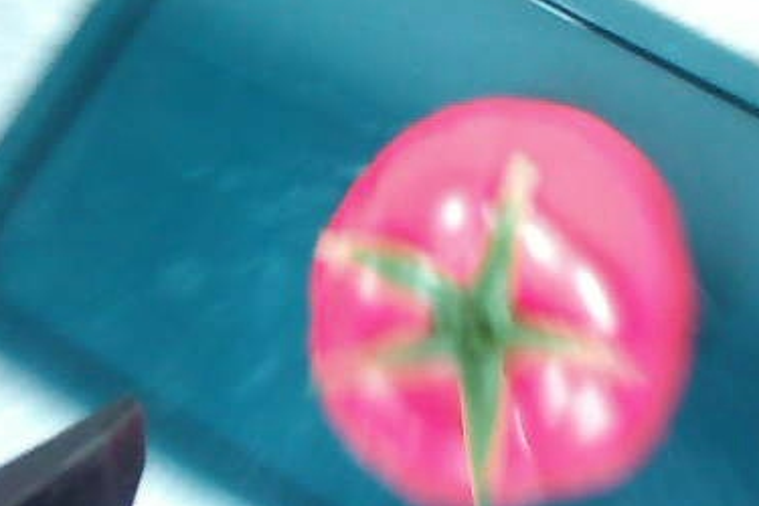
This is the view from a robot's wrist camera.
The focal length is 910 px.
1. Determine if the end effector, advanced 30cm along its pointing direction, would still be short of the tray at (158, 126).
No
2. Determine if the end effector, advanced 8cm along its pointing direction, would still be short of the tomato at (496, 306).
No
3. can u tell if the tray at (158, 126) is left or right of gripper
Left
